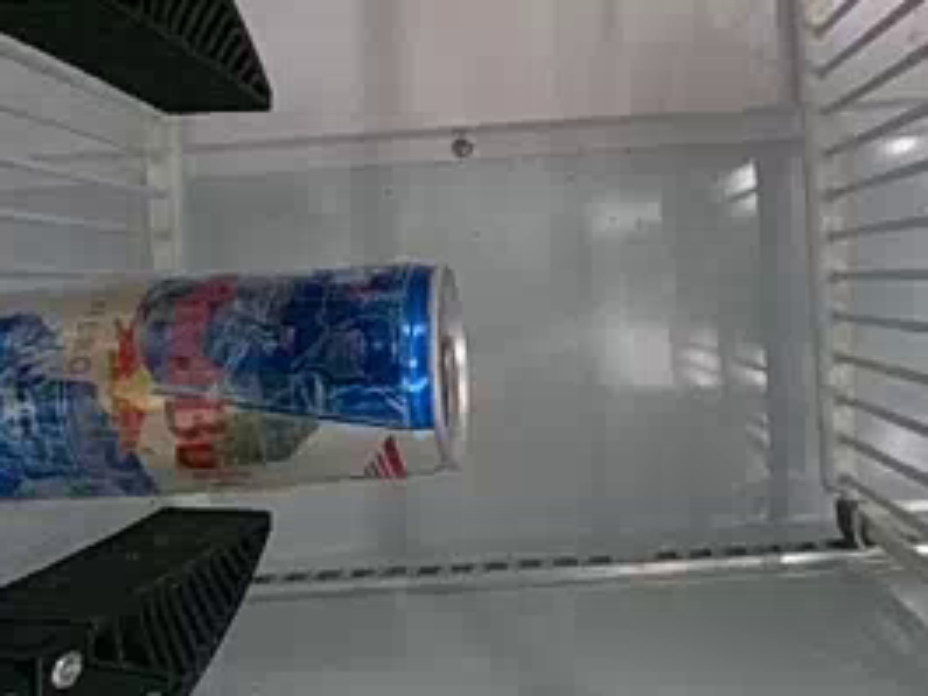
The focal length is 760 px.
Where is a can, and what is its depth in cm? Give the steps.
Position in the image: (218, 382)
Endpoints: (177, 282), (190, 491)
Size in pixels = √((190 - 177)² + (491 - 282)²) = 209 px
True size ≈ 4.8 cm
Distance from the camera = focal length × true size / size in pixels = 760 × 4.8 / 209 = 17.5 cm
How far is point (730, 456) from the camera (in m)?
0.335
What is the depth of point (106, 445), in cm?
16.6
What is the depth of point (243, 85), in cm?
16.9
